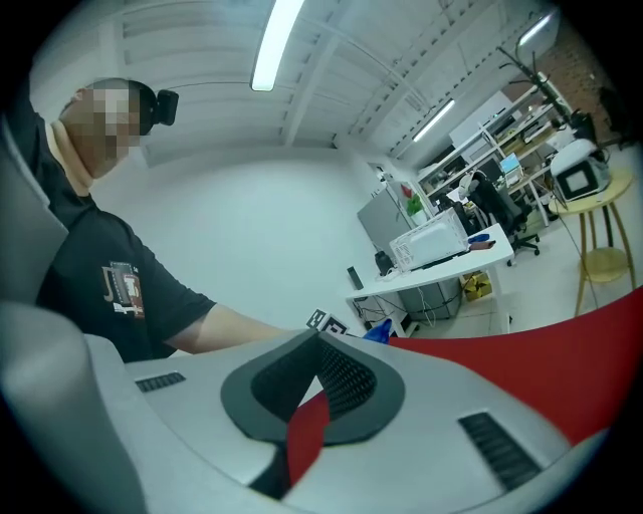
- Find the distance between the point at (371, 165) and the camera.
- Around 205 centimeters.
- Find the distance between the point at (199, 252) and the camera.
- Around 101 centimeters.
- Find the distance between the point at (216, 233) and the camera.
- Around 111 centimeters.
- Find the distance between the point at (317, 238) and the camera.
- Around 149 centimeters.
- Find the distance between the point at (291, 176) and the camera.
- Around 163 centimeters.
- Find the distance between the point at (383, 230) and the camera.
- Around 159 centimeters.
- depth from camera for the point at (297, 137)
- I'd estimate 191 centimeters.
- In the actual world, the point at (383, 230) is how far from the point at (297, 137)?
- That's roughly 183 centimeters.
